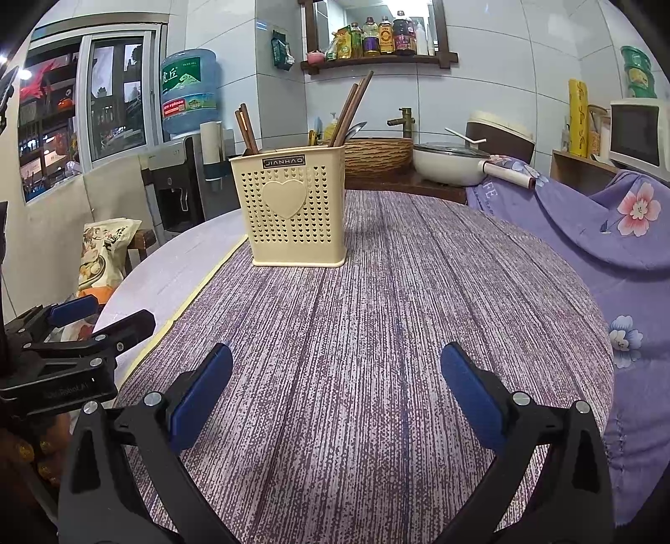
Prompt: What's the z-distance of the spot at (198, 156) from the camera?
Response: Approximately 0.830 m.

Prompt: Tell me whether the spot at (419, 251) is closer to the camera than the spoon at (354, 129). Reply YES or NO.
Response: NO.

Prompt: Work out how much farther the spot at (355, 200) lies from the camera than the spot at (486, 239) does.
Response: Approximately 0.221 m.

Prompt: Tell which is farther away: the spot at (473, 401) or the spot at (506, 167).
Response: The spot at (506, 167).

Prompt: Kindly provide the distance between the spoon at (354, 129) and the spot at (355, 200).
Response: Approximately 0.325 m.

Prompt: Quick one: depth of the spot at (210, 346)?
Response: Approximately 0.223 m.

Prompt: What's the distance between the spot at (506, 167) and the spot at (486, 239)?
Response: Approximately 0.425 m.

